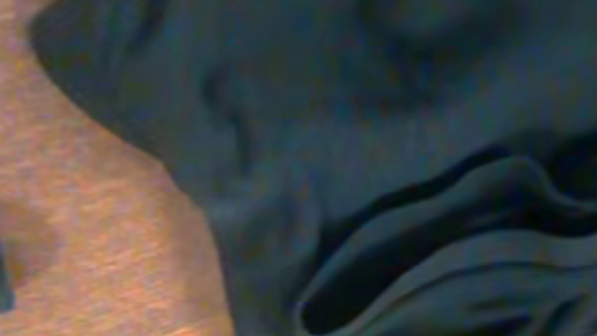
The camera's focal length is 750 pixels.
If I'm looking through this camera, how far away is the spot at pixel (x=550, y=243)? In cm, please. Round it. 26 centimetres
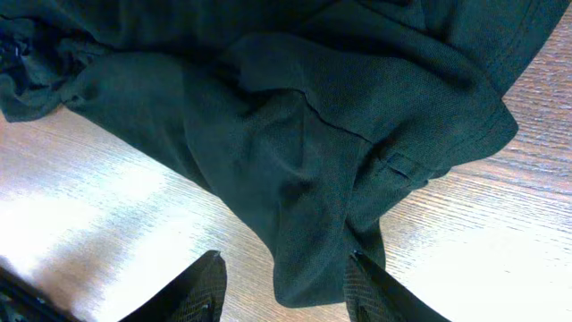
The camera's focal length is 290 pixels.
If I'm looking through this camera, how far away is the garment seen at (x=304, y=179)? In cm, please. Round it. 19 centimetres
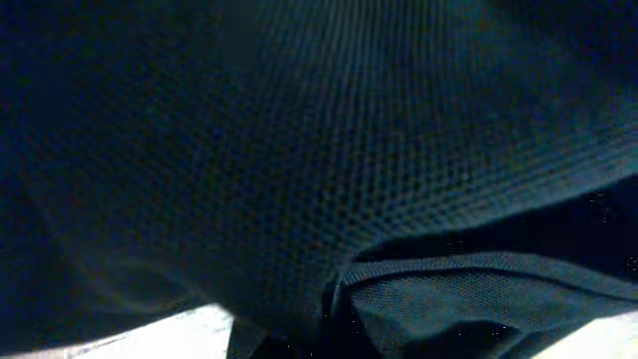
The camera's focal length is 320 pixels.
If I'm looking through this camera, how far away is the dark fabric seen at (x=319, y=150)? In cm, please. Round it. 7 centimetres
